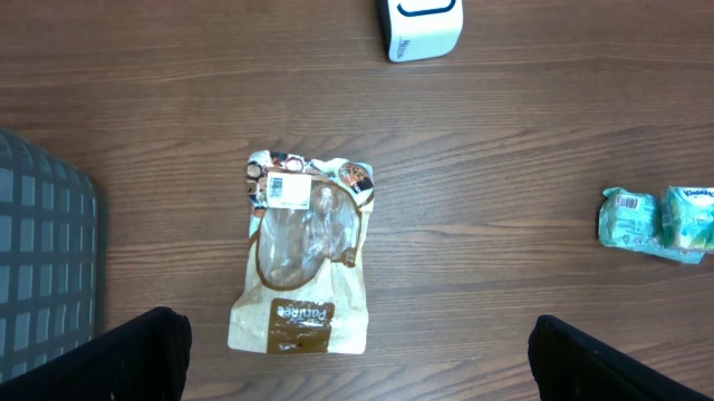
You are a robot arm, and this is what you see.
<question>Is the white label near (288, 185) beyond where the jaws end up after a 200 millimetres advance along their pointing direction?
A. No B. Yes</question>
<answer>B.</answer>
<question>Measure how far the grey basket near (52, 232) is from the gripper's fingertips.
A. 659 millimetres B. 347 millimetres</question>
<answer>B.</answer>
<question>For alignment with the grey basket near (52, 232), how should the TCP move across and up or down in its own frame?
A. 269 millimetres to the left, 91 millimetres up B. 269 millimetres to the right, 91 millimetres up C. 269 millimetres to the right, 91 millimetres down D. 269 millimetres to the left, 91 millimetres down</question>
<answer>D.</answer>
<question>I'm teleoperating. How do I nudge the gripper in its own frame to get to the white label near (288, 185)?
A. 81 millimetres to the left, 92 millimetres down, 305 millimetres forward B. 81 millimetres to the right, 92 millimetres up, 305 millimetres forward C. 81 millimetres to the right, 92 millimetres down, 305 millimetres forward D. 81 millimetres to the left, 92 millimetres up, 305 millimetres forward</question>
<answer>A.</answer>
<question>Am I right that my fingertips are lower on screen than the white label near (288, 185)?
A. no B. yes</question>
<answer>B.</answer>
